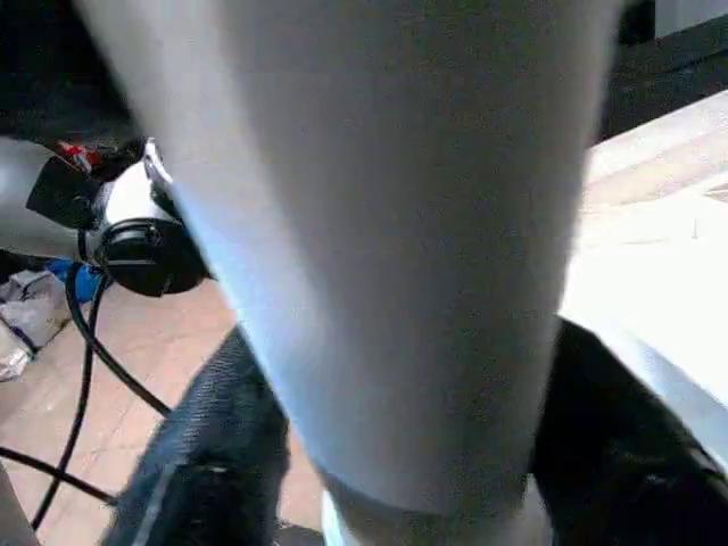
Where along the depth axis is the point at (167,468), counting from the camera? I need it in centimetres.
About 6.1 centimetres from the camera.
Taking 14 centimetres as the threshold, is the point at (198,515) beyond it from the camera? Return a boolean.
False
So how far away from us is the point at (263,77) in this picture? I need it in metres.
About 0.036 metres.
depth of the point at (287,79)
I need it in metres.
Maybe 0.036 metres.
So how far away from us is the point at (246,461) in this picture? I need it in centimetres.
About 6.6 centimetres from the camera.
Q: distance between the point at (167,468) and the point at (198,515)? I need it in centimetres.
That's roughly 0.8 centimetres.
